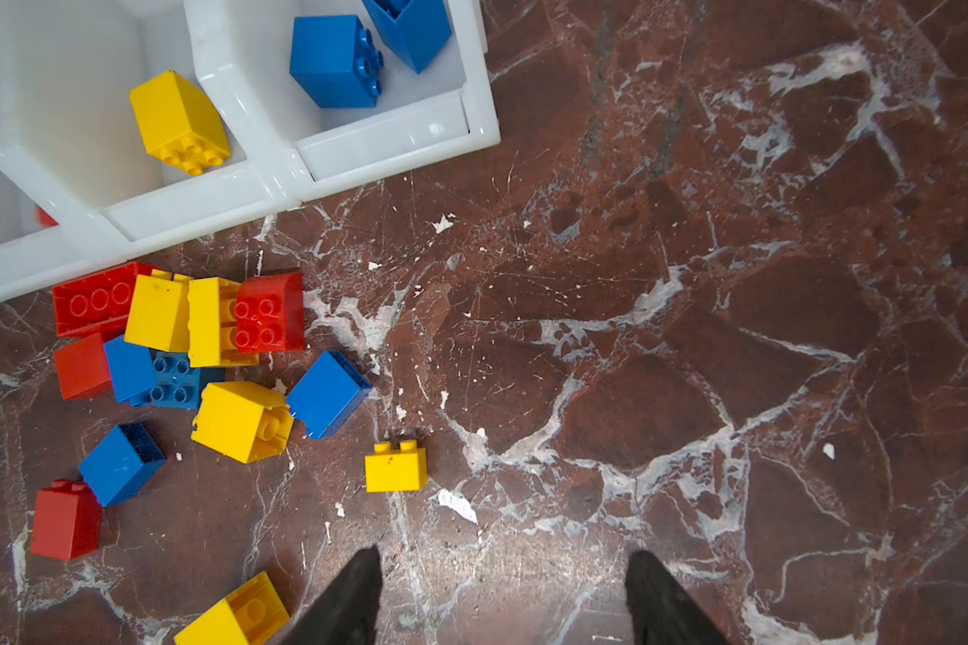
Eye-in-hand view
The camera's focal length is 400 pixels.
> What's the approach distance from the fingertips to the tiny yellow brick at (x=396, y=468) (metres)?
Still 0.110 metres.
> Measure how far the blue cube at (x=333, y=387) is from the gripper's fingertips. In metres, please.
Looks like 0.172 metres.
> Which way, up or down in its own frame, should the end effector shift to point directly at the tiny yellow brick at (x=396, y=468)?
Go down.
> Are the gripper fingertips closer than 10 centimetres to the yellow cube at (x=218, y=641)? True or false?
false
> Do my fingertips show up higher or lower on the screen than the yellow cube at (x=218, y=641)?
The fingertips are higher in the image.
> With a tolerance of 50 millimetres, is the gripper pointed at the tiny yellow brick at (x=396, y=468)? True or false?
false
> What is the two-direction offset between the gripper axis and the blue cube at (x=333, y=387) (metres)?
Shift 0.095 metres left and 0.043 metres down.
